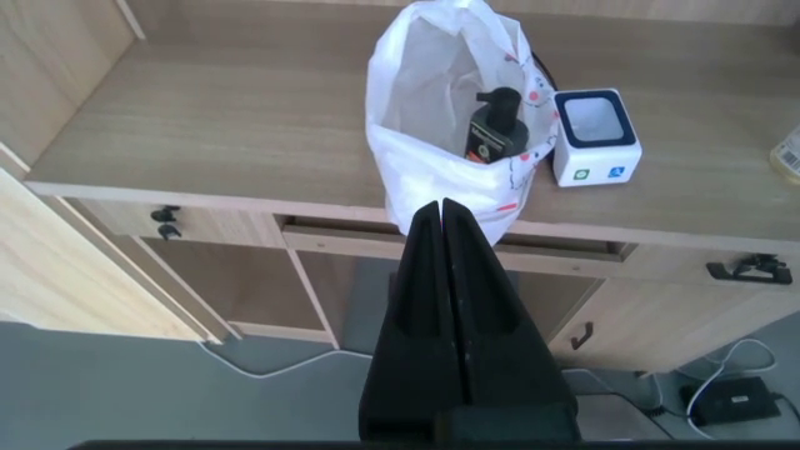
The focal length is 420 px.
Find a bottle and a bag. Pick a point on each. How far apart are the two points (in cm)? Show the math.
Bottle: at (498, 131), depth ≈ 45.4 cm
Bag: at (451, 54), depth ≈ 62.1 cm
Offset across the image ≈ 16.1 cm
Depth offset = 62.1 - 45.4 = 16.7 cm
Straight-line distance = √(offset across the image² + depth offset²) = √(16.1² + 16.7²) = 23.2 cm
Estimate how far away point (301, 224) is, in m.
0.62
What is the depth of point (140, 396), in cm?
107.5
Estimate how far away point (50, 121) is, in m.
0.57
